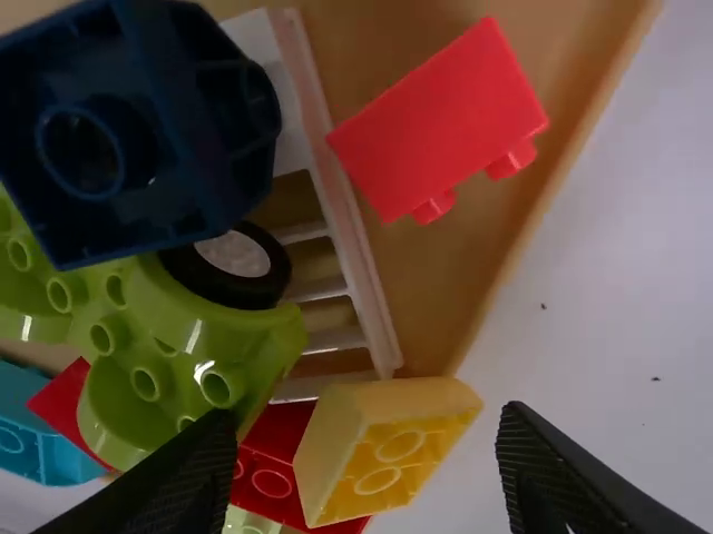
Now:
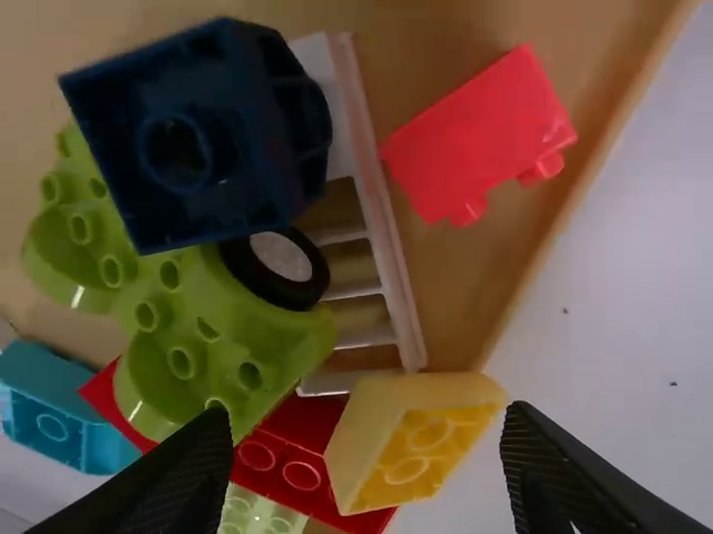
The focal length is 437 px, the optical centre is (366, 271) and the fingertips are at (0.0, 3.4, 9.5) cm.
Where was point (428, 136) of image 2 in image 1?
[383, 124]
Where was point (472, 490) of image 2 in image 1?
[456, 493]
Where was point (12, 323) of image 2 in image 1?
out of view
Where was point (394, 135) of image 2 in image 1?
[345, 124]
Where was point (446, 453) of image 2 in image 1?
[420, 461]
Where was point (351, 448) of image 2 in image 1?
[316, 460]
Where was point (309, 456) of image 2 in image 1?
[277, 464]
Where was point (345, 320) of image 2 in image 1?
[311, 321]
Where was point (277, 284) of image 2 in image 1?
[231, 284]
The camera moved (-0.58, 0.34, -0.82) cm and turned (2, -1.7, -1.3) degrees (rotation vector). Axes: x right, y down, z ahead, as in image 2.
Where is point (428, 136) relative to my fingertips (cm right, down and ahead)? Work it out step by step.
Match in image 1: (383, 124)
Lens distortion: small
Without the rotation = (383, 124) rotated by (-2, 1.7, 1.3) degrees = (399, 141)
Disparity in x = 399 - 428 = -29 px
Pixels from centre = 399 - 366 = 33 px
Depth = (focal length × move right - pixels from centre × move ahead) / disparity = (437 × (-0.58) - 33 × (-0.82)) / (-29) = (-253.46 - (-27.06)) / (-29) = -226.4 / (-29) = 7.8 cm
Right of the camera = (x - centre x) × depth / focal length = (428 - 366) × 7.8 / 437 = 1.1 cm
Down from the camera = (y - centre y) × depth / focal length = (136 - 271) × 7.8 / 437 = -2.4 cm
From the fingertips = (right, down, depth) - fingertips = (1.1, -2.4, 7.8) - (0.0, 3.4, 9.5) = (1.1, -5.8, -1.7) cm
Between the fingers? no
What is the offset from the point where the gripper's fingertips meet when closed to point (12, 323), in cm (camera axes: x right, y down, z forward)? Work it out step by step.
Match in image 1: out of view, so can't triangulate
Estimated depth ≈ 17.7 cm
Right of the camera ≈ -14.5 cm
Down from the camera ≈ 2.1 cm
From the fingertips = (right, down, depth) - fingertips = (-14.5, 2.1, 17.7) - (0.0, 3.4, 9.5) = (-14.5, -1.3, 8.2) cm
Between the fingers? no
